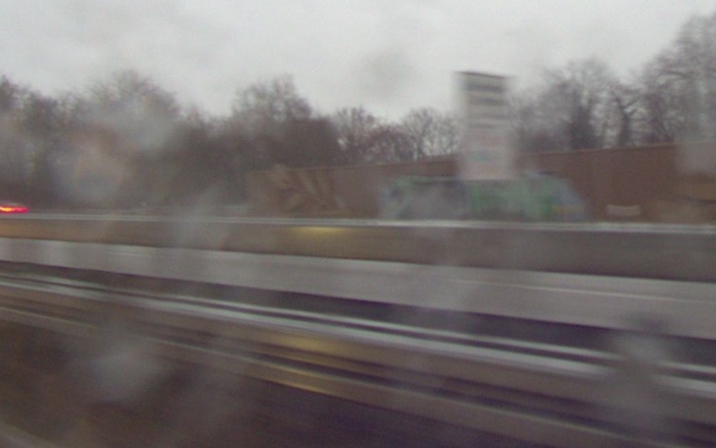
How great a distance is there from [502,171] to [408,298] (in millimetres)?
15508

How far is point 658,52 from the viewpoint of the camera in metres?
47.1

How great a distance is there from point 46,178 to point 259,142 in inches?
791

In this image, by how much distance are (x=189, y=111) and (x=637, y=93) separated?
1802 inches

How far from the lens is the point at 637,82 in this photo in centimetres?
4773

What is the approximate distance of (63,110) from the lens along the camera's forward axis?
79.0 m

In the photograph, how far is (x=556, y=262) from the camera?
334cm

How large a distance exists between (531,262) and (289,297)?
319 inches

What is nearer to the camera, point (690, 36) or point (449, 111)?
point (449, 111)

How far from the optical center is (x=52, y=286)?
7747 mm

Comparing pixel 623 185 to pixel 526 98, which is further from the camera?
pixel 623 185

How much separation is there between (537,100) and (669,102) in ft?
85.3

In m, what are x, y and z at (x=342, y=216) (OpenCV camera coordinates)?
(-0.69, -0.39, 44.87)

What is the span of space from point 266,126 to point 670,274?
74.9 meters

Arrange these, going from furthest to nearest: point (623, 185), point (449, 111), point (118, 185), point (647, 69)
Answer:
point (118, 185), point (647, 69), point (623, 185), point (449, 111)

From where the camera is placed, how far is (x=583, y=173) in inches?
1273

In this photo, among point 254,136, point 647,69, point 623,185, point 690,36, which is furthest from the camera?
point 254,136

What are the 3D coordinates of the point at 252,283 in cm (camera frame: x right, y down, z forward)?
(-154, 86, 1328)

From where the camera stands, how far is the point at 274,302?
10.9m

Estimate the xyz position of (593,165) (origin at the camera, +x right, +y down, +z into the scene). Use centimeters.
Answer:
(917, -219, 3189)

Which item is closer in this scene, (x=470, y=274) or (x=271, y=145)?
(x=470, y=274)

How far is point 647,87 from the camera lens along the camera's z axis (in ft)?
156

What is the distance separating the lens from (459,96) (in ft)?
79.8
